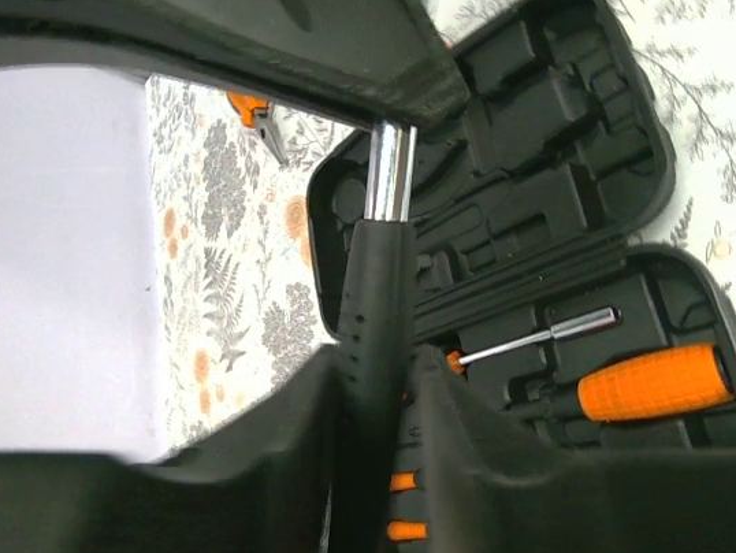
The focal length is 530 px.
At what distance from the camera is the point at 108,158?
0.787 m

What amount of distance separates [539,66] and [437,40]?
20.3 cm

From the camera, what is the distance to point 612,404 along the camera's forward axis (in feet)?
0.767

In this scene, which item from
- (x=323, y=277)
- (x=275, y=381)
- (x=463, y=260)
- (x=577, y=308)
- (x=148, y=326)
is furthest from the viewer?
(x=148, y=326)

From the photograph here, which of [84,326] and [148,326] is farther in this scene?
[148,326]

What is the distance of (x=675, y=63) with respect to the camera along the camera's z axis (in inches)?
10.02

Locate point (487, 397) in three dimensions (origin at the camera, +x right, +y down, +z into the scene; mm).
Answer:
(67, 67, 291)

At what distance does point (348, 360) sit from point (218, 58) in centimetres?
6.6

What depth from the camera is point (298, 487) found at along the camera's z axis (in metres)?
0.080

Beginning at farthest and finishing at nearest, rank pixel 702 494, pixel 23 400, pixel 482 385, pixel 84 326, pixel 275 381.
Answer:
pixel 84 326 > pixel 23 400 > pixel 275 381 > pixel 482 385 > pixel 702 494

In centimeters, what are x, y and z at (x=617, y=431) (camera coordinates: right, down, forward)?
(11.4, 7.1, 23.6)

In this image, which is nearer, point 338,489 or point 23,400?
point 338,489

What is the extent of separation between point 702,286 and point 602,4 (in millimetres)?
146

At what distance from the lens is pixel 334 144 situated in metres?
0.457

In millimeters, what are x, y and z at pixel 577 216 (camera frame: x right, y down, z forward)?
(103, -29, 258)

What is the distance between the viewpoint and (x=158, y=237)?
745 millimetres

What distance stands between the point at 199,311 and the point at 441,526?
58.7cm

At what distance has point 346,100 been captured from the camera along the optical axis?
0.367 feet

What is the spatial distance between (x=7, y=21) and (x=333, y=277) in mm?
313

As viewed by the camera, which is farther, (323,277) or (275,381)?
(275,381)

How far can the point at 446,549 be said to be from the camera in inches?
2.97

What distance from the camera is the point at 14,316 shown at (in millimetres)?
634

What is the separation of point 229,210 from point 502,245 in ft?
1.240
